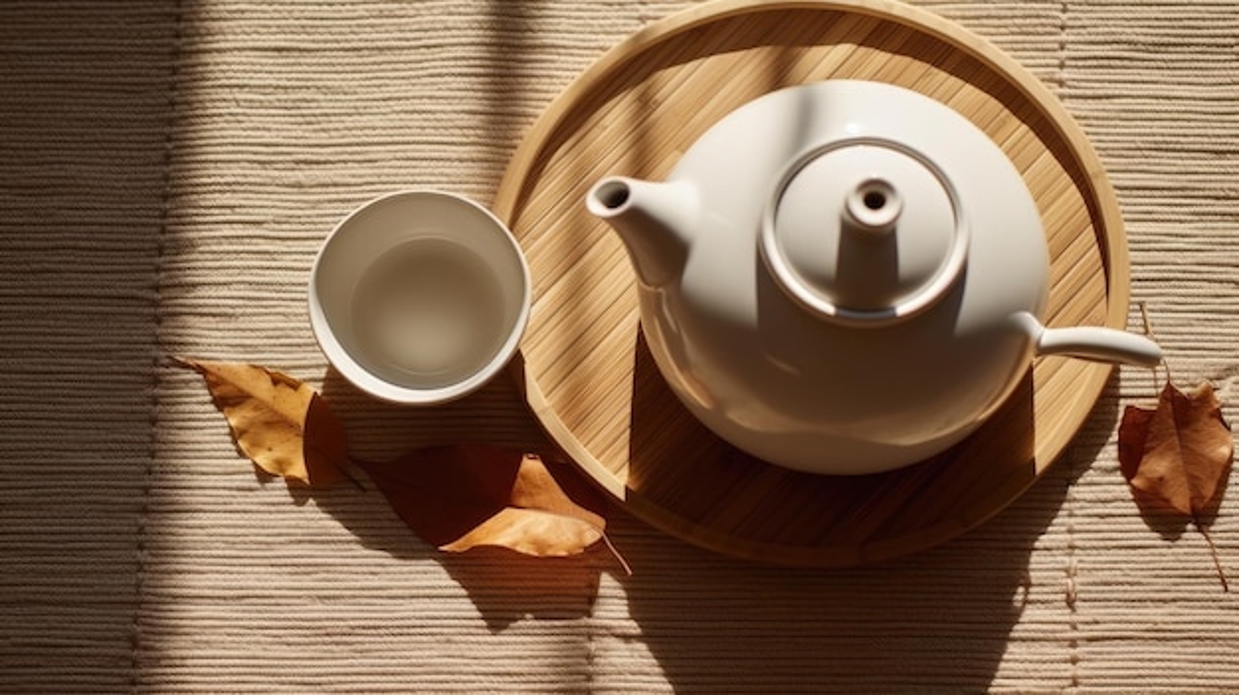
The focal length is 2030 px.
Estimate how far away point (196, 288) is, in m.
0.757
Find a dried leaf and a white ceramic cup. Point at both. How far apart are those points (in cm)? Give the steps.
Dried leaf: at (491, 499), depth ≈ 72.6 cm
White ceramic cup: at (420, 297), depth ≈ 73.8 cm
Difference in the image plane ≈ 7.7 cm
Depth difference = 73.8 − 72.6 = 1.2 cm
Distance = √(difference in the image plane² + depth difference²) = √(7.7² + 1.2²) = 7.8 cm
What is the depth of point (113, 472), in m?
0.747
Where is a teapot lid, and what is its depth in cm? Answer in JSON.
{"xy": [863, 232], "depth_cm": 58.2}
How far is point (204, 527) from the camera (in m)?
0.742
